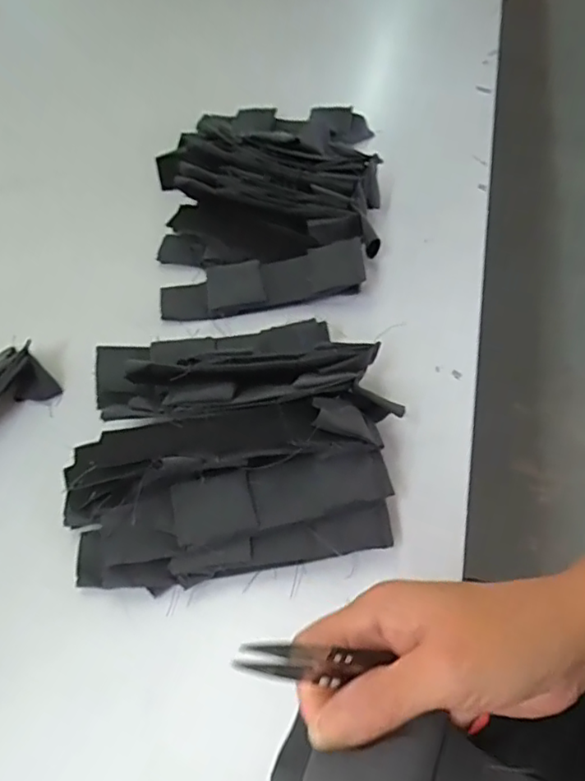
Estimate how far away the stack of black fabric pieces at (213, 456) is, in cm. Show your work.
Edge pixels: (63, 471), (388, 471)
Physical size ≈ 24.5 cm
Size in the image = 388 − 63 = 325 px
Focal length ≈ 600 px
Distance from the camera = focal length × physical size / size in the image = 600 × 24.5 / 325 = 45.2 cm
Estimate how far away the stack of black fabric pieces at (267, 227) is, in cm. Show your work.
Edge pixels: (159, 245), (380, 245)
Physical size ≈ 23.6 cm
Size in the image = 380 − 159 = 221 px
Distance from the camera = focal length × physical size / size in the image = 600 × 23.6 / 221 = 64.1 cm
